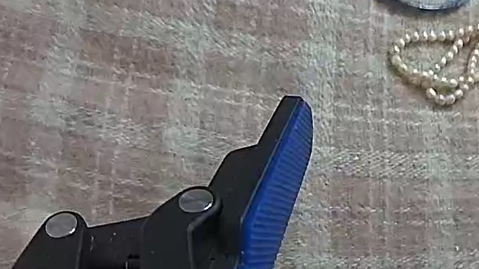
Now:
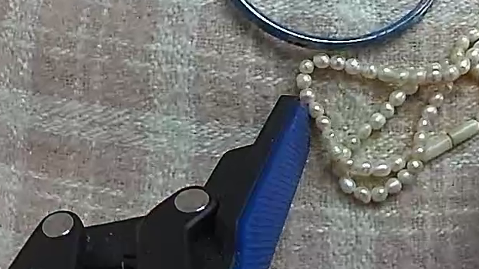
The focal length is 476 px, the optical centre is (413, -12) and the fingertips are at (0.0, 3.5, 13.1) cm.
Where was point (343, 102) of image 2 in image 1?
[427, 43]
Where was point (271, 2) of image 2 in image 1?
out of view
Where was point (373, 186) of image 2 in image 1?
[447, 94]
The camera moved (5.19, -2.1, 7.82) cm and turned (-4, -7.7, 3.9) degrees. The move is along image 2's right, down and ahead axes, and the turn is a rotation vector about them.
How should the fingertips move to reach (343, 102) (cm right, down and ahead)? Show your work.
In image 1: (427, 43)
Lens distortion: small
Without the rotation = (427, 43) rotated by (4, 7.7, -3.9) degrees = (494, 7)
Disparity in x = 494 - 343 = 151 px
Pixels from centre = 494 - 413 = 81 px
Depth = (focal length · move right - pixels from centre · move ahead) / disparity = (476 · 5.19 - 81 · 7.82) / 151 = (2470.44 - 633.42) / 151 = 1837.02 / 151 = 12.2 cm
Right of the camera = (x - centre x) · depth / focal length = (343 - 413) · 12.2 / 476 = -1.8 cm
Down from the camera = (y - centre y) · depth / focal length = (102 - (-12)) · 12.2 / 476 = 2.9 cm
Offset = (right, down, depth) - fingertips = (-1.8, 2.9, 12.2) - (0.0, 3.5, 13.1) = (-1.8, -0.6, -0.9) cm
Is that point where the fingertips would close? yes
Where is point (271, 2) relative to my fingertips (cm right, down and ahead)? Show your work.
In image 1: out of view, so can't triangulate
Depth ≈ 12.3 cm
Right of the camera = (x - centre x) · depth / focal length = (271 - 413) · 12.3 / 476 = -3.7 cm
Down from the camera = (y - centre y) · depth / focal length = (2 - (-12)) · 12.3 / 476 = 0.4 cm
Offset = (right, down, depth) - fingertips = (-3.7, 0.4, 12.3) - (0.0, 3.5, 13.1) = (-3.7, -3.1, -0.8) cm
Is that point where the fingertips would close? no
